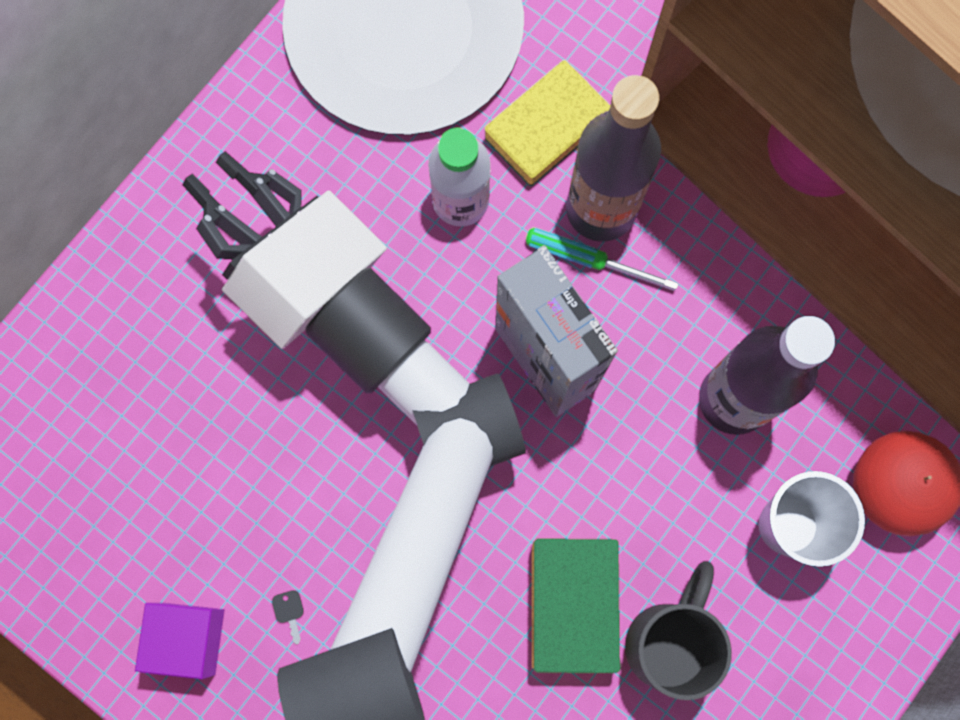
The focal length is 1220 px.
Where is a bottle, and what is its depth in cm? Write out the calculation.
Location: (615, 163)
Edge pixels: (578, 145), (654, 170)
Size in the image = sqrt((654 - 578)**2 + (170 - 145)**2) = 80 px
Actual size ~ 5.8 cm
Depth = focal length * actual size / size in the image = 1220 * 5.8 / 80 = 88.5 cm
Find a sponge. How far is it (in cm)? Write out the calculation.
Location: (545, 122)
Edge pixels: (504, 160), (590, 85)
Size in the image = sqrt((590 - 504)**2 + (160 - 85)**2) = 114 px
Actual size ~ 9.5 cm
Depth = focal length * actual size / size in the image = 1220 * 9.5 / 114 = 101.7 cm
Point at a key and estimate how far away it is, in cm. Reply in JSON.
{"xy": [289, 610], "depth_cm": 96.0}
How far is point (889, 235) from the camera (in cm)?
101.1
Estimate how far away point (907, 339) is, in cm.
99.4
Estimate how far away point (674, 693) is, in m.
0.864
